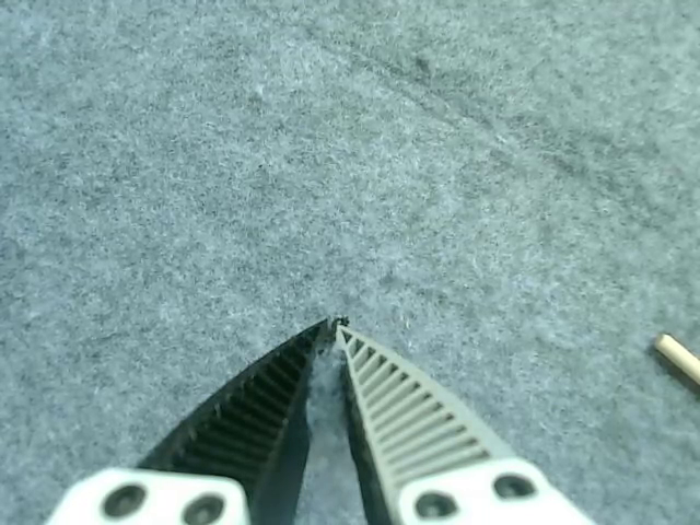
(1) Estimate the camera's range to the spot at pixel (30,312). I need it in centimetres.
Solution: 17.2
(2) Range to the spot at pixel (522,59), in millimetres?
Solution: 177
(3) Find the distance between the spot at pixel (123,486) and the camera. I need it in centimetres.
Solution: 7.4
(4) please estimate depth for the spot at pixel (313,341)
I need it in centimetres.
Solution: 12.7
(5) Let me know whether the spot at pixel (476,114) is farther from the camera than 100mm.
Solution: Yes.
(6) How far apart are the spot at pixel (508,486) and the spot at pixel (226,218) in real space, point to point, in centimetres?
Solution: 12.8
